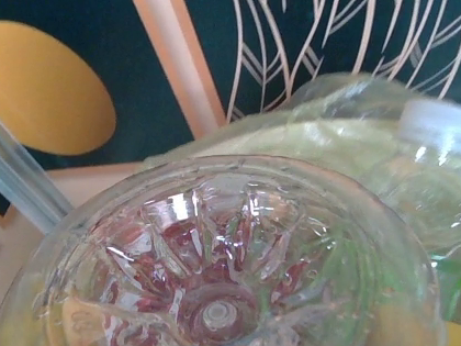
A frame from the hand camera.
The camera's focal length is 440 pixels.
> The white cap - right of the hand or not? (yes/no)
Yes
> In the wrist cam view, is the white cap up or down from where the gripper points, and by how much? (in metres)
Up 0.002 m
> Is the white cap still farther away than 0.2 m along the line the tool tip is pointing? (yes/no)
No
